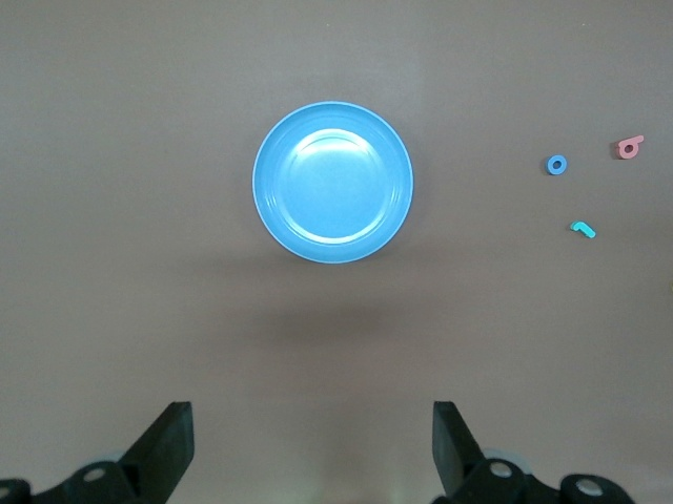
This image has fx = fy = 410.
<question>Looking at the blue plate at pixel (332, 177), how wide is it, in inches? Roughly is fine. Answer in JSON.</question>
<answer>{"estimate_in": 8}</answer>
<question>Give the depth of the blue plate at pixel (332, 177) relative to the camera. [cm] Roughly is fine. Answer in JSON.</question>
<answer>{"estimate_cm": 52}</answer>
